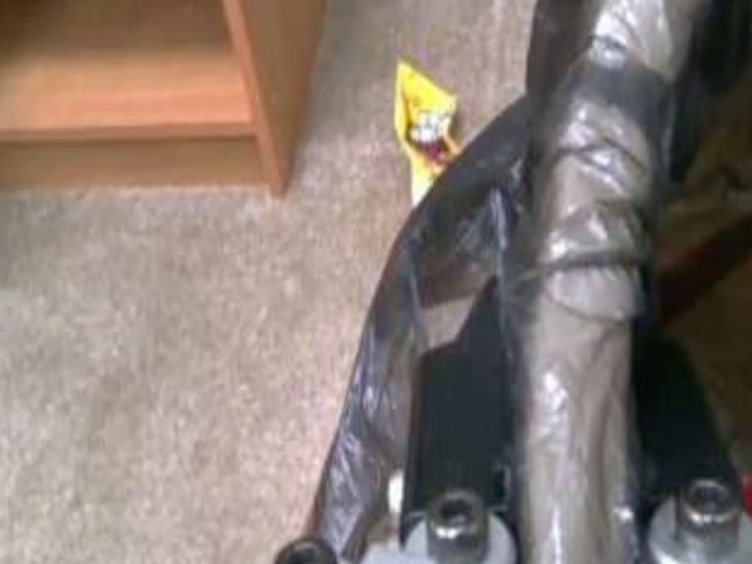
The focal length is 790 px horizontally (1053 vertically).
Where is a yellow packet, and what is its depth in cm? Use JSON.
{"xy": [427, 123], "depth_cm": 71.4}
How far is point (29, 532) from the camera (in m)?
0.60
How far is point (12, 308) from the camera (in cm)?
70.2
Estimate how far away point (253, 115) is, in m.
0.68
